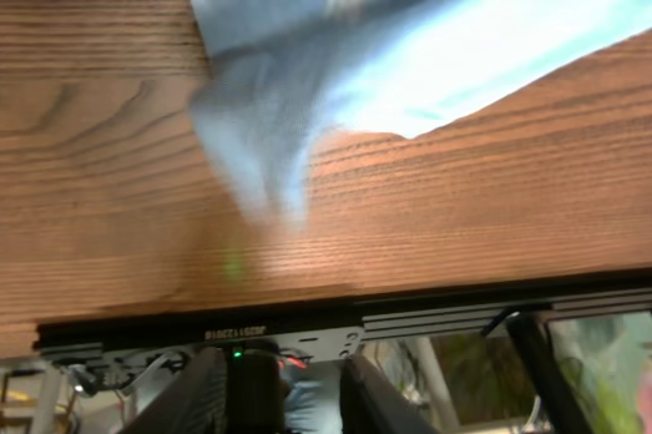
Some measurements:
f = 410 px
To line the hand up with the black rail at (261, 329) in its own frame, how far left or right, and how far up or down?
left 0.7 inches; down 5.3 inches
